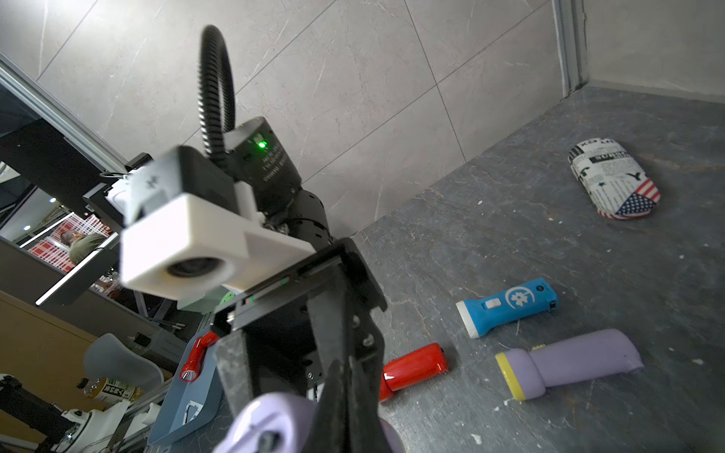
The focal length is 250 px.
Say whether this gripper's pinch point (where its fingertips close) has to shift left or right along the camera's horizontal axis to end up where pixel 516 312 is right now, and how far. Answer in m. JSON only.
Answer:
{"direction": "right", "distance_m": 0.216}

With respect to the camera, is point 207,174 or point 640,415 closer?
point 207,174

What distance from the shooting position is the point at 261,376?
5.26 inches

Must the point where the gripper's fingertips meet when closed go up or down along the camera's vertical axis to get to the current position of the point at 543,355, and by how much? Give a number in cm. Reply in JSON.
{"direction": "down", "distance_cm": 8.0}

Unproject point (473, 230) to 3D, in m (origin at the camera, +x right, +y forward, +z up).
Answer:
(0.237, 0.483, -0.007)

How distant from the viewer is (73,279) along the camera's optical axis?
0.632 metres

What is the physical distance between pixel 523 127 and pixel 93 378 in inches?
59.01

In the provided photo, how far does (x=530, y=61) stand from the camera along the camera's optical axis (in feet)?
1.952

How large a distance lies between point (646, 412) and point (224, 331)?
373 millimetres

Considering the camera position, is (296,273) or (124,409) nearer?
(296,273)

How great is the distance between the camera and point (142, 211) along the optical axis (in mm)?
92

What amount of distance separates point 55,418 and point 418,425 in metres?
0.905

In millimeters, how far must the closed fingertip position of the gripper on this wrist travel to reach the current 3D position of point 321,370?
90

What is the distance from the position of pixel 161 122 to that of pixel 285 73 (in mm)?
310

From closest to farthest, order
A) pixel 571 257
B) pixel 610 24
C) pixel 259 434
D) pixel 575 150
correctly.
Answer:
1. pixel 259 434
2. pixel 571 257
3. pixel 575 150
4. pixel 610 24

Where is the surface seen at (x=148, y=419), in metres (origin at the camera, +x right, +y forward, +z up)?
(-0.507, 0.640, -0.455)

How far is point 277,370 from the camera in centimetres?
14.9

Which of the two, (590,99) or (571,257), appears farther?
(590,99)

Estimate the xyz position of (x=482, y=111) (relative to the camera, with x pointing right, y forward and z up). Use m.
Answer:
(0.340, 0.645, 0.274)

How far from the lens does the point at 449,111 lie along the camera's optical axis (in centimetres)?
63.6

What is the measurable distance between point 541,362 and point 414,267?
10.13 inches

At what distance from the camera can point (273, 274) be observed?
157 mm

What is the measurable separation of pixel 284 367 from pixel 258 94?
0.582 metres

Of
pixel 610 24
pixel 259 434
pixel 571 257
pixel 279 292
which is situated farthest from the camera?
pixel 610 24

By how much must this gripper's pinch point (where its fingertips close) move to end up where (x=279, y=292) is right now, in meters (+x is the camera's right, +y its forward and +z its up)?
(-0.040, 0.049, 0.016)

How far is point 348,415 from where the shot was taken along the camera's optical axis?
72 millimetres

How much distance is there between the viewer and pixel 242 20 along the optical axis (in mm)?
510
